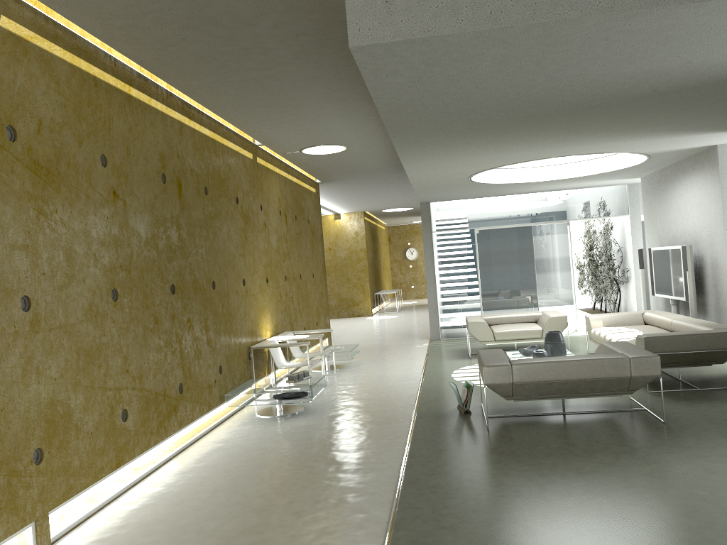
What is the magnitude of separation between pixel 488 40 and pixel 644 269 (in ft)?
26.7

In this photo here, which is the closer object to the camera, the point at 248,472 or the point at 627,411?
the point at 248,472

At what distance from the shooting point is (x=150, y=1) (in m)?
4.00

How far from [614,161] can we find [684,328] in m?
3.29

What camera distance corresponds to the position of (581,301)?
16.9 meters

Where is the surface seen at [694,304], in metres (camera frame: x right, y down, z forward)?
(4.35, 0.41, 8.27)

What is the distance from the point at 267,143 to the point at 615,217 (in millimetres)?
6967

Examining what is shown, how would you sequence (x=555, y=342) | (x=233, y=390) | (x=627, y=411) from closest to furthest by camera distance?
(x=627, y=411), (x=233, y=390), (x=555, y=342)

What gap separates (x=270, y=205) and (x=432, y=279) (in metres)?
4.37

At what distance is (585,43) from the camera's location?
366cm

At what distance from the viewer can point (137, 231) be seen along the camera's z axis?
510 centimetres

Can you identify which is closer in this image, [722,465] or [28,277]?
[28,277]

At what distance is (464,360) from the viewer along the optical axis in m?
9.52

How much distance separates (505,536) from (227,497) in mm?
1957

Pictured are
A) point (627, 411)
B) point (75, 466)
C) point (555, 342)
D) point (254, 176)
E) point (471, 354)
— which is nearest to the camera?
point (75, 466)

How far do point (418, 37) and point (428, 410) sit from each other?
13.4 ft

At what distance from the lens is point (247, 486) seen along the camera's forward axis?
4.54m

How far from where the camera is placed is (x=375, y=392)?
7573mm

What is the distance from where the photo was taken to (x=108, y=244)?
4.64 meters

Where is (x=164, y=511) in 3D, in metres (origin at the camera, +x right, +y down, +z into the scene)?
(-1.32, 1.58, 4.17)

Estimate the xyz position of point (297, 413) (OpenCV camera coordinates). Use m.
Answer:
(-0.71, 1.52, 6.79)

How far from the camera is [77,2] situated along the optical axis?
3938 mm

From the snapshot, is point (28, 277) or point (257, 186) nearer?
point (28, 277)
